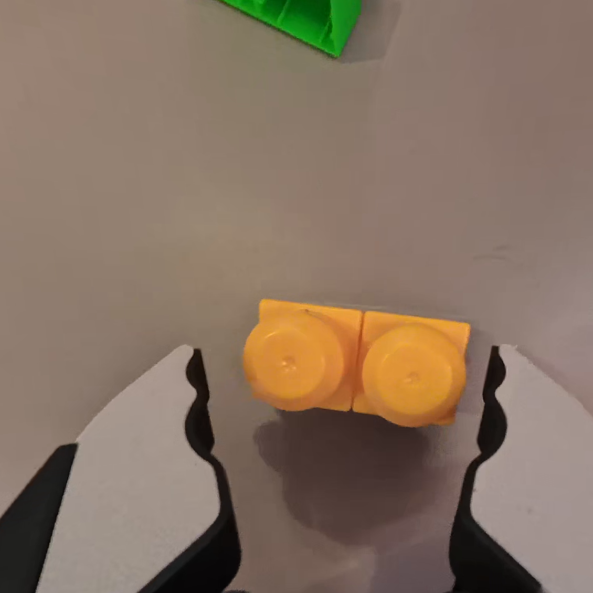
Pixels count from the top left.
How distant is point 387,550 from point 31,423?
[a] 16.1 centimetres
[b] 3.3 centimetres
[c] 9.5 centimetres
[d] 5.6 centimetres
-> a
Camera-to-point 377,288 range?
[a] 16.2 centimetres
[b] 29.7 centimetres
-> a
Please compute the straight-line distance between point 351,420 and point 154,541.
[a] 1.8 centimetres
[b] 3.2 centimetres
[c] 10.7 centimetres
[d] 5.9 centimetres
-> c
